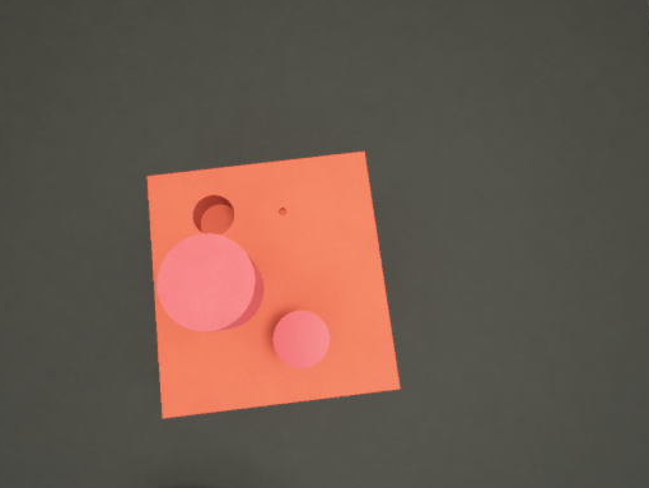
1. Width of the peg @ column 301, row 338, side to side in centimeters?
2.7 cm
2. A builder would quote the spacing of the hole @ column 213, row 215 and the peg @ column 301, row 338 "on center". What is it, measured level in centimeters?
8.4 cm
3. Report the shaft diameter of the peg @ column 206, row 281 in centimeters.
4.4 cm
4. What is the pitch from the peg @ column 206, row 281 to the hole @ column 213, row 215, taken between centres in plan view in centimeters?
4.2 cm
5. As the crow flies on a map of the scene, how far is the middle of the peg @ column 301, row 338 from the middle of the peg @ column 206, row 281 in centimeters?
5.0 cm
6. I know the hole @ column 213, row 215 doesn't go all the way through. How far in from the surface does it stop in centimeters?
2.2 cm
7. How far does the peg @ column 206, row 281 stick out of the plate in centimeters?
4.9 cm
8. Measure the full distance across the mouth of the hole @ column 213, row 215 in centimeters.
2.4 cm
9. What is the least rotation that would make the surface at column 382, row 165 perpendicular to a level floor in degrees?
90 deg
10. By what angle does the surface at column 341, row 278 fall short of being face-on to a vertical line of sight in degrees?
0 deg
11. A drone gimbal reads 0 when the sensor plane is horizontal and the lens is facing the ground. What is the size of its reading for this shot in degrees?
10 deg
